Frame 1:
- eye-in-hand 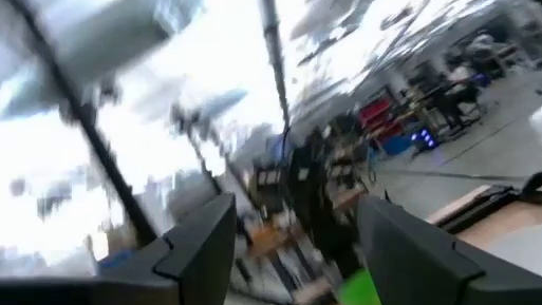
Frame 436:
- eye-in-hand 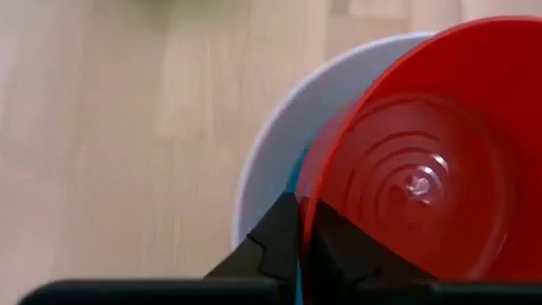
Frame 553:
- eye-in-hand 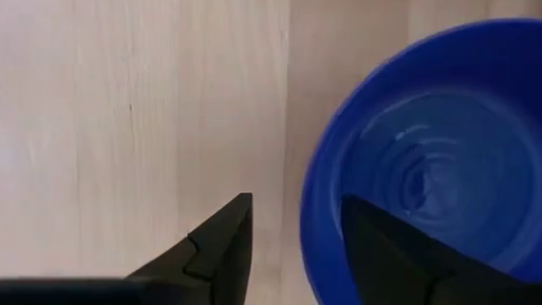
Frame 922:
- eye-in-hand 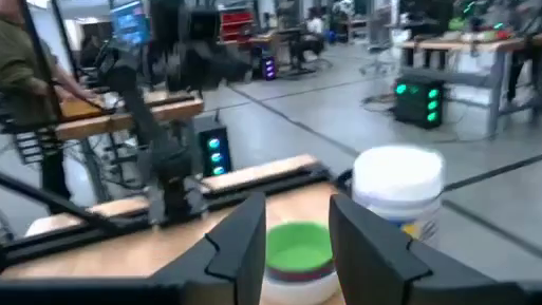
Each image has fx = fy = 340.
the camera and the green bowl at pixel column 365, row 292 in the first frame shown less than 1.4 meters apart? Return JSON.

{"result": true}

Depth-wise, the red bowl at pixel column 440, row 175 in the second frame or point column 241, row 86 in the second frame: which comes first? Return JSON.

{"result": "red bowl at pixel column 440, row 175 in the second frame"}

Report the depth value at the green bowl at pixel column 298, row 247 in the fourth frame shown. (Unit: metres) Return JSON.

{"result_m": 0.59}

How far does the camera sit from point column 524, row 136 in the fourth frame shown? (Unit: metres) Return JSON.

{"result_m": 3.08}

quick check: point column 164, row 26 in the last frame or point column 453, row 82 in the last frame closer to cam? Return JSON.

{"result": "point column 164, row 26 in the last frame"}

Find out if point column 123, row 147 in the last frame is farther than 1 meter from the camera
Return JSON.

{"result": true}

